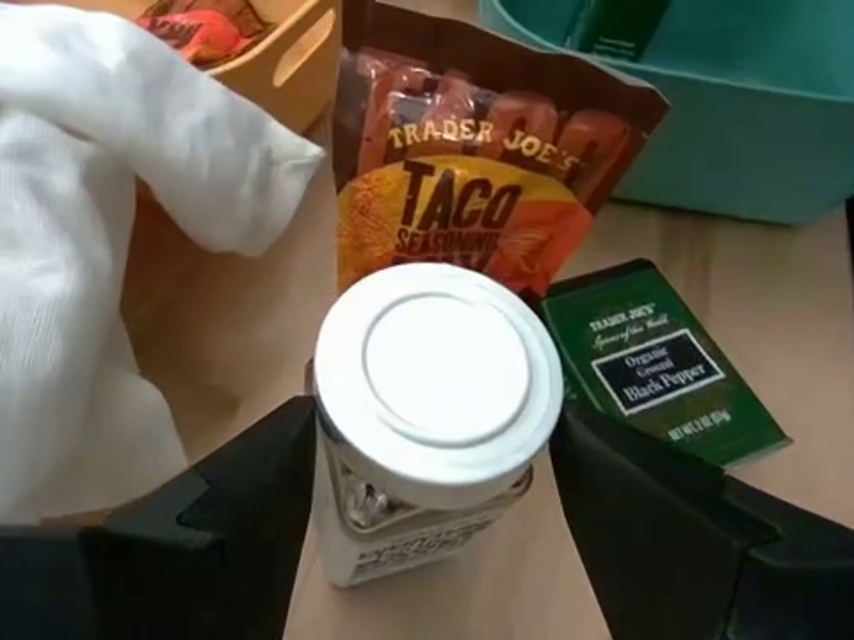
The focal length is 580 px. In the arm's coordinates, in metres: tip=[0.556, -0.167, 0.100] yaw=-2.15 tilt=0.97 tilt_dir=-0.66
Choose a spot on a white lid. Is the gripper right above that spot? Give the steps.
White lid: at (436, 372)
Spot straight below the gripper: (419, 424)
Error right in the picture ≈ 0.000 m
Error up in the picture ≈ 0.004 m
Picture right, in the arm's axes = (cos(yaw), sin(yaw)) = (cos(-2.15), sin(-2.15)) = (-0.547, -0.837)
Picture up, in the arm's axes = (-sin(yaw), cos(yaw)) = (0.837, -0.547)
Move = error right × picture right + error up × picture up = 0.000 × (-0.547, -0.837) + 0.004 × (0.837, -0.547) = (0.003, -0.002) m
New position = tip + move = (0.556, -0.167) + (0.003, -0.002) = (0.559, -0.169) m
Distance to move = √(0.003² + (-0.002)²) = 0.004 m
Lined up (within 0.02 m)? 0.004 < 0.02, so yes
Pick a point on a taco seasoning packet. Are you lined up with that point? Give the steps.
Taco seasoning packet: at (506, 169)
Spot straight below the gripper: (419, 424)
Error right in the picture ≈ 0.026 m
Error up in the picture ≈ 0.075 m
Picture right, in the arm's axes = (cos(yaw), sin(yaw)) = (cos(-2.15), sin(-2.15)) = (-0.547, -0.837)
Picture up, in the arm's axes = (-sin(yaw), cos(yaw)) = (0.837, -0.547)
Move = error right × picture right + error up × picture up = 0.026 × (-0.547, -0.837) + 0.075 × (0.837, -0.547) = (0.049, -0.063) m
New position = tip + move = (0.556, -0.167) + (0.049, -0.063) = (0.605, -0.230) m
Distance to move = √(0.049² + (-0.063)²) = 0.080 m
Lined up (within 0.02 m)? 0.080 ≥ 0.02, so no
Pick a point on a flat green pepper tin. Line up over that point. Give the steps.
Flat green pepper tin: at (660, 363)
Spot straight below the gripper: (419, 424)
Error right in the picture ≈ 0.100 m
Error up in the picture ≈ 0.057 m
Picture right, in the arm's axes = (cos(yaw), sin(yaw)) = (cos(-2.15), sin(-2.15)) = (-0.547, -0.837)
Picture up, in the arm's axes = (-sin(yaw), cos(yaw)) = (0.837, -0.547)
Move = error right × picture right + error up × picture up = 0.100 × (-0.547, -0.837) + 0.057 × (0.837, -0.547) = (-0.007, -0.115) m
New position = tip + move = (0.556, -0.167) + (-0.007, -0.115) = (0.549, -0.282) m
Distance to move = √((-0.007)² + (-0.115)²) = 0.115 m
Lined up to begin with (within 0.02 m)? 0.115 ≥ 0.02, so no
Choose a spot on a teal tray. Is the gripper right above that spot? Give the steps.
Teal tray: at (717, 107)
Spot straight below the gripper: (419, 424)
Error right in the picture ≈ 0.125 m
Error up in the picture ≈ 0.145 m
Picture right, in the arm's axes = (cos(yaw), sin(yaw)) = (cos(-2.15), sin(-2.15)) = (-0.547, -0.837)
Picture up, in the arm's axes = (-sin(yaw), cos(yaw)) = (0.837, -0.547)
Move = error right × picture right + error up × picture up = 0.125 × (-0.547, -0.837) + 0.145 × (0.837, -0.547) = (0.053, -0.184) m
New position = tip + move = (0.556, -0.167) + (0.053, -0.184) = (0.609, -0.351) m
Distance to move = √(0.053² + (-0.184)²) = 0.191 m
Lined up (within 0.02 m)? 0.191 ≥ 0.02, so no
